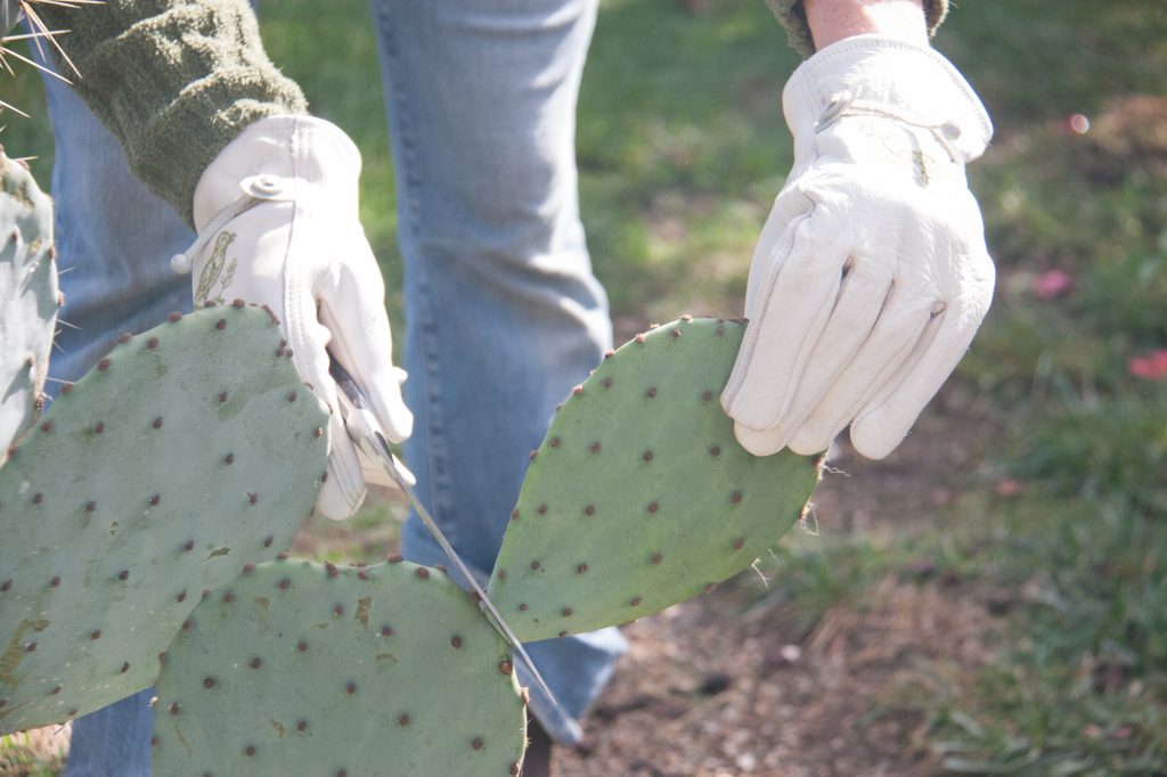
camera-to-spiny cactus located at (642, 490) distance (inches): 38.2
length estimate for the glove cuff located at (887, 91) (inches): 4.0
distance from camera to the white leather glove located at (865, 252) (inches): 36.4
